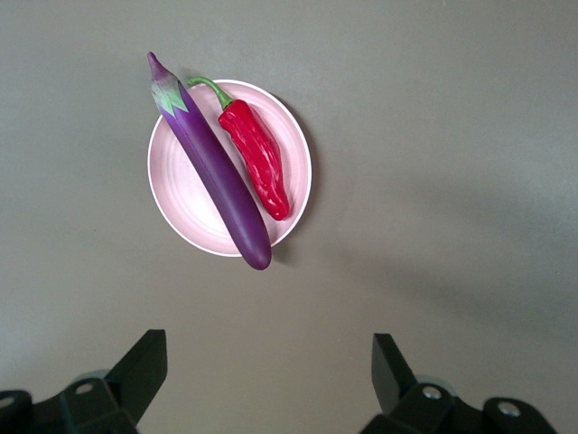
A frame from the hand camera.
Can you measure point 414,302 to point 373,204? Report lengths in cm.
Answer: 12.4 cm
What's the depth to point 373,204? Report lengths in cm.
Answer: 38.9 cm
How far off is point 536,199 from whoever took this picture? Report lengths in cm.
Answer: 34.8 cm
